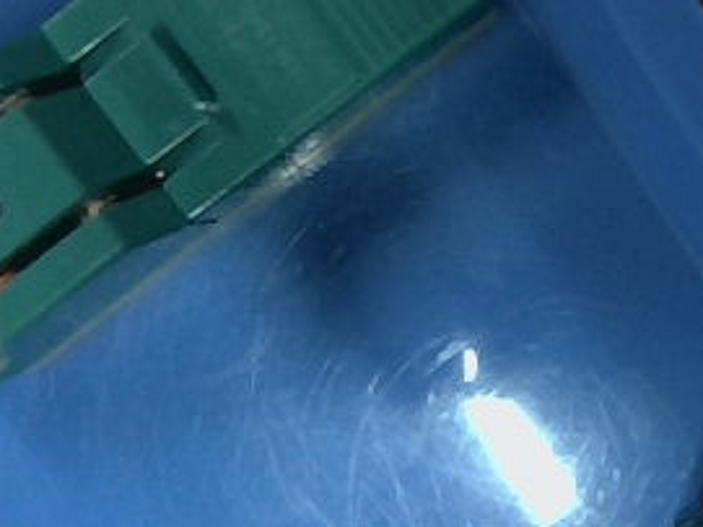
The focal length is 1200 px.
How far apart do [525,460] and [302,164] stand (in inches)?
2.93

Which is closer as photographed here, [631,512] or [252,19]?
[252,19]

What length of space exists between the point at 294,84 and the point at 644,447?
0.327 feet

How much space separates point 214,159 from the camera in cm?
21.6

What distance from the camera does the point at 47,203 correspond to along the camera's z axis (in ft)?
0.68

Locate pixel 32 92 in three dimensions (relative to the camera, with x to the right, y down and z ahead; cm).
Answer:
(-5.2, -2.8, 21.4)

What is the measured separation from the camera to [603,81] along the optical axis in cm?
22.6

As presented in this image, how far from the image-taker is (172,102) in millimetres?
216

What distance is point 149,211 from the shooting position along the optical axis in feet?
0.70

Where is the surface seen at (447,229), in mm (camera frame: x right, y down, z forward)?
(19, -7, 240)

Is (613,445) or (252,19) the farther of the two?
(613,445)

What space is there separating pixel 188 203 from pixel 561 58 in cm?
7.6

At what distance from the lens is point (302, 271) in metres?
0.25

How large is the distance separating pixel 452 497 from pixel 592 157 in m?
0.07

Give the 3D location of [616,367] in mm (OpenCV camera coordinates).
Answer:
(53, 21, 237)

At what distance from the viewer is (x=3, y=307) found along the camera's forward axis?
0.21 metres

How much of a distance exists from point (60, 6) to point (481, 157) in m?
0.08

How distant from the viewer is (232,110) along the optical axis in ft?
0.71

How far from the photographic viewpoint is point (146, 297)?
0.825 ft
